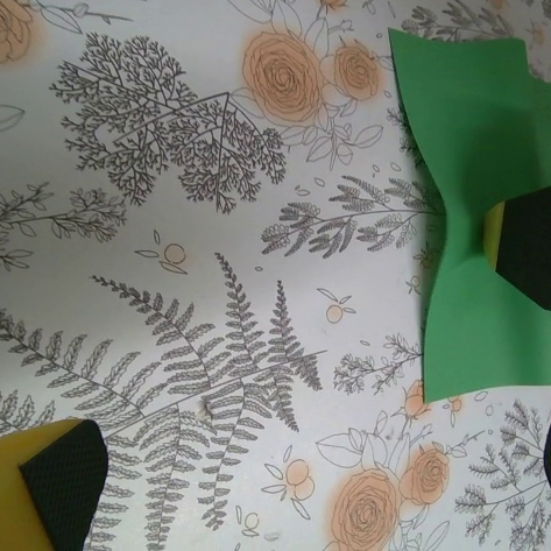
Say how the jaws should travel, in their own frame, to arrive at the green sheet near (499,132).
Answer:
right: 10.4 centimetres, up: 3.1 centimetres, forward: 20.3 centimetres
